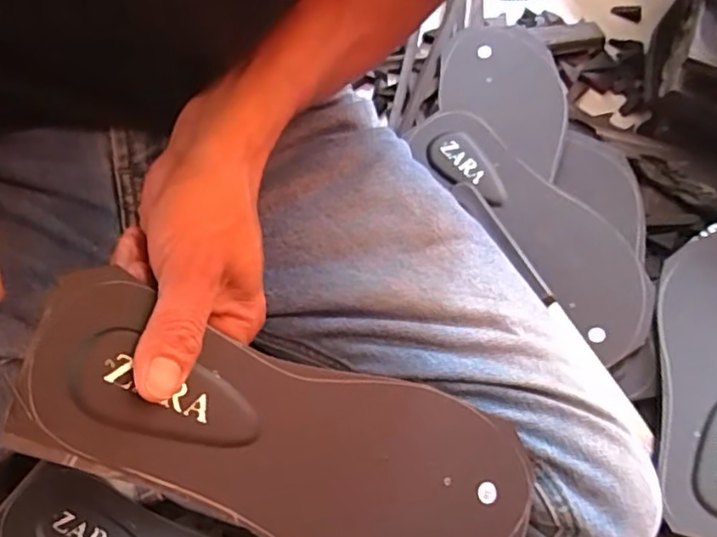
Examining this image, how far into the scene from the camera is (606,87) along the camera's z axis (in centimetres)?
63.7

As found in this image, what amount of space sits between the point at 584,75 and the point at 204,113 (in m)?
0.463

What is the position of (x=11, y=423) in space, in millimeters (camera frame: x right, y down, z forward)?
(-131, 58, 209)

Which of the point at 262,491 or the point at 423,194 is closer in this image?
the point at 262,491

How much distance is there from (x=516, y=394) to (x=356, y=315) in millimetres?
101

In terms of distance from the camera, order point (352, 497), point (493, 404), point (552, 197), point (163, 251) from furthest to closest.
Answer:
point (552, 197) > point (493, 404) > point (352, 497) > point (163, 251)

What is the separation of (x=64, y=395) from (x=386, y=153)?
0.269 metres

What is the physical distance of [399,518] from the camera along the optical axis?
0.282 meters

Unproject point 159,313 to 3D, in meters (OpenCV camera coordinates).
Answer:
(-0.082, 0.019, 0.238)

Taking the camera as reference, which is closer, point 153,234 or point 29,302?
point 153,234

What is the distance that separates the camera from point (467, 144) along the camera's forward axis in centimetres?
53.5

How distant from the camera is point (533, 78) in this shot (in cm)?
57.1

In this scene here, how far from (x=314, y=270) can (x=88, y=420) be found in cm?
17.9

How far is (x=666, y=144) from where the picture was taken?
0.574 m

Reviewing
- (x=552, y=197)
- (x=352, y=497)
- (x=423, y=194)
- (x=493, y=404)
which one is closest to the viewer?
(x=352, y=497)

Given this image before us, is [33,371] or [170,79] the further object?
[170,79]

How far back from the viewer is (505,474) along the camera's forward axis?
311 mm

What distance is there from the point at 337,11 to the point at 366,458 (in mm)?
222

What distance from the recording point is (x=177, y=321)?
0.236 m

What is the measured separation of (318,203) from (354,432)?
16.2 centimetres

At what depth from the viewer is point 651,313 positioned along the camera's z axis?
0.451 meters

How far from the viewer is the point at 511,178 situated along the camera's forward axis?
0.519 m

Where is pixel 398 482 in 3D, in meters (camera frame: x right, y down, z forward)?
(0.019, 0.106, 0.287)
